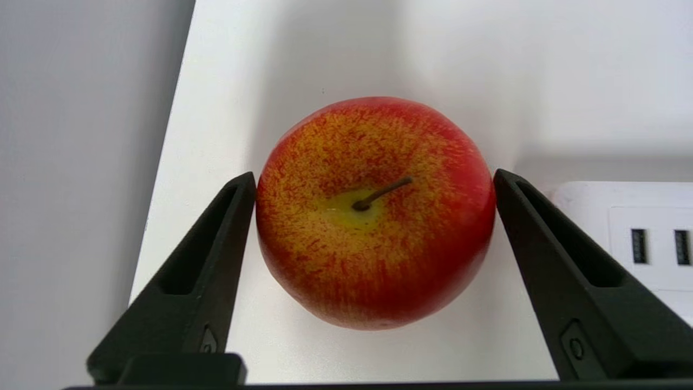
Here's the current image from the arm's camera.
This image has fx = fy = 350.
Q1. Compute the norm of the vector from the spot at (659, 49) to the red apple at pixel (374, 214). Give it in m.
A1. 0.176 m.

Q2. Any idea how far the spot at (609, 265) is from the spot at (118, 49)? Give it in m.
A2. 0.223 m.

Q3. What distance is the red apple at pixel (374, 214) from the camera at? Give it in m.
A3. 0.100 m.

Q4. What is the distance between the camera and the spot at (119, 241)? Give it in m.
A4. 0.178 m.

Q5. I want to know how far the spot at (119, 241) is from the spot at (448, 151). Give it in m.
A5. 0.170 m.

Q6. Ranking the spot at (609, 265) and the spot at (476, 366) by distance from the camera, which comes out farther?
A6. The spot at (476, 366).

